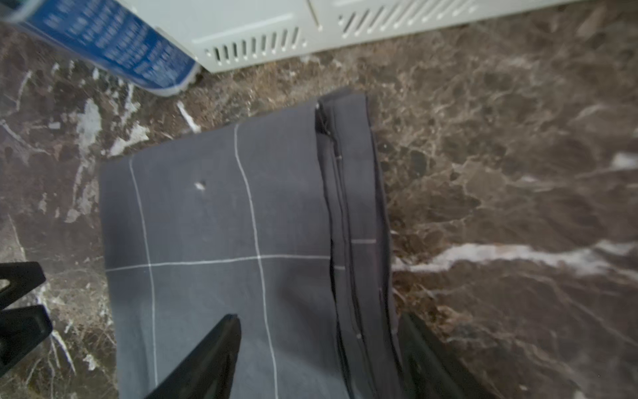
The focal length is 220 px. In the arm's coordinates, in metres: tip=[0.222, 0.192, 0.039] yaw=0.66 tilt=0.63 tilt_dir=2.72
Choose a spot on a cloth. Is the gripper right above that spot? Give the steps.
Cloth: pixel (318, 345)
Spot straight below the gripper: (328, 312)
Gap right in the picture ≈ -0.004 m
Gap up in the picture ≈ -0.016 m
Picture right, in the arm's axes = (cos(yaw), sin(yaw)) = (cos(0.66), sin(0.66)) = (0.790, 0.613)
Picture up, in the arm's axes = (-sin(yaw), cos(yaw)) = (-0.613, 0.790)
Move = gap right · picture right + gap up · picture up = -0.004 · (0.790, 0.613) + (-0.016) · (-0.613, 0.790) = (0.007, -0.015) m
Goal = tip + move = (0.222, 0.192) + (0.007, -0.015) = (0.229, 0.177) m
Length of the move = √(0.007² + (-0.015)²) = 0.017 m
Lined up (within 0.02 m)? 0.017 < 0.02, so yes
